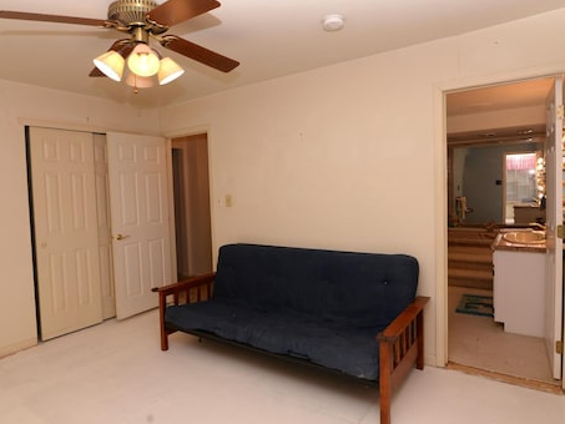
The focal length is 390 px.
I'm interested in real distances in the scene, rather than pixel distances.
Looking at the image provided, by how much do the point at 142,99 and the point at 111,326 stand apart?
7.46 ft

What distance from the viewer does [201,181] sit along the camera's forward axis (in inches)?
224

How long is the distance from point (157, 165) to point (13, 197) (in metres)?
1.42

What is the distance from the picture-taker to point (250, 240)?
3.64 m

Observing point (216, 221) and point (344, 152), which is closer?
point (344, 152)

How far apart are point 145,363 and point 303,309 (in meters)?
1.27

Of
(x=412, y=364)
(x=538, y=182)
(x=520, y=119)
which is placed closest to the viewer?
(x=412, y=364)

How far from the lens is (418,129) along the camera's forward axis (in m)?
2.71

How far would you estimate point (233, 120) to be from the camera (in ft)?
11.9

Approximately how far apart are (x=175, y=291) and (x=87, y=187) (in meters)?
1.41

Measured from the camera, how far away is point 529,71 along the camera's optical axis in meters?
2.34

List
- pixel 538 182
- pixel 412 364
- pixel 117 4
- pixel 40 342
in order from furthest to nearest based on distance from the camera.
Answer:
pixel 538 182 > pixel 40 342 > pixel 412 364 > pixel 117 4

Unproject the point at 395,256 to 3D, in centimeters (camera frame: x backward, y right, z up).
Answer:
(-273, 79, -31)

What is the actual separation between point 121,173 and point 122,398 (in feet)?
7.05

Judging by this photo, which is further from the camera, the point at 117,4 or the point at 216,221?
the point at 216,221

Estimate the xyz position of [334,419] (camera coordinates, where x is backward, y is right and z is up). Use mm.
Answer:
(-2210, 291, -1168)

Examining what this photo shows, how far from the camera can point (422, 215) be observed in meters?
2.75

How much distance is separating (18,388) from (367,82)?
10.7 ft

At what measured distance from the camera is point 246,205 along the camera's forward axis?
3638 mm

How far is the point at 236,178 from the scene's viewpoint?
12.0 feet

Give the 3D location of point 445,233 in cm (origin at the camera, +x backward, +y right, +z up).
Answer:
(-272, 113, -15)

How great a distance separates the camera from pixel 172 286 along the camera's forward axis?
10.5 ft

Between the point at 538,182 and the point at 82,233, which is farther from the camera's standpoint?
the point at 538,182
